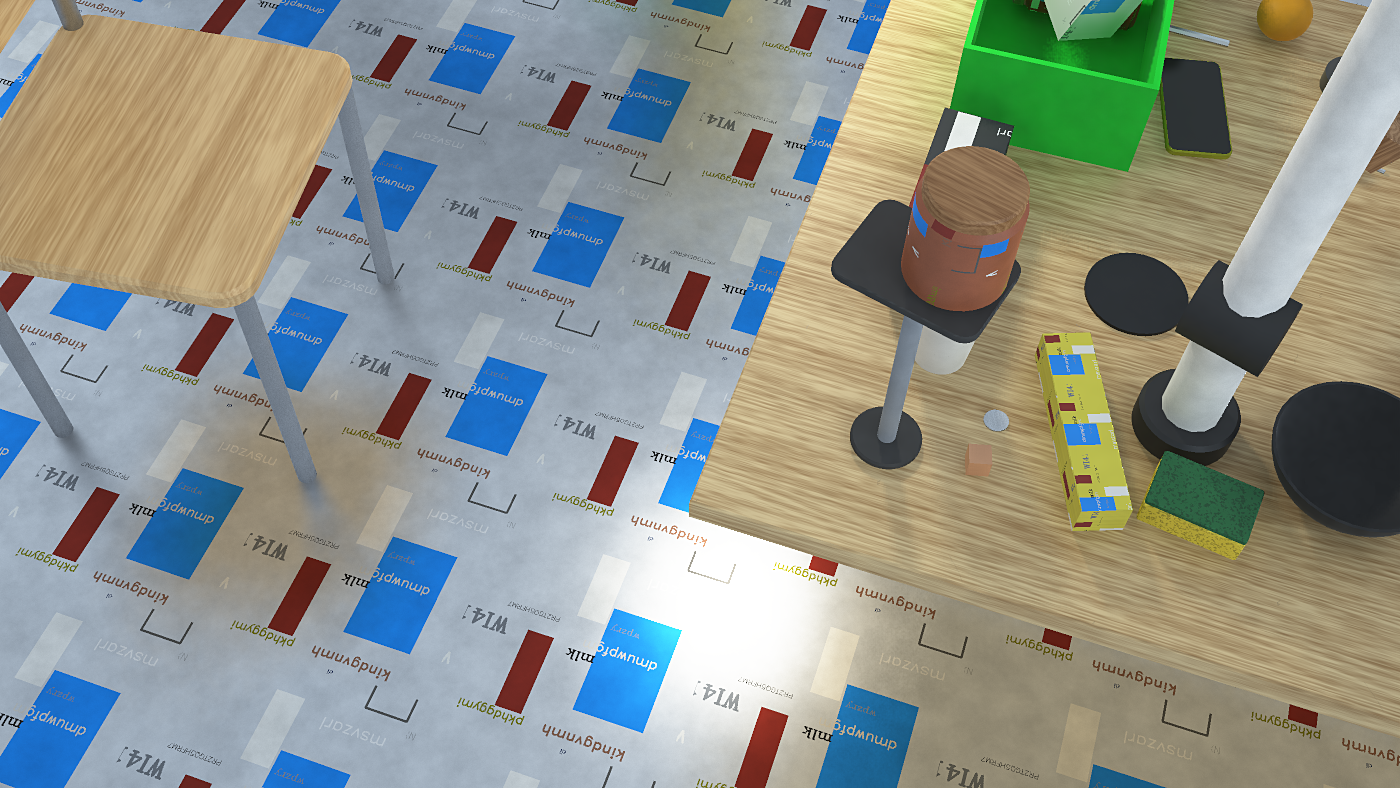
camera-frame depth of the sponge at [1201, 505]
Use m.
1.34 meters
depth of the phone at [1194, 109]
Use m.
1.66 meters
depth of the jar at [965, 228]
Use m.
1.09 meters
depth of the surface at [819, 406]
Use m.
1.43 meters
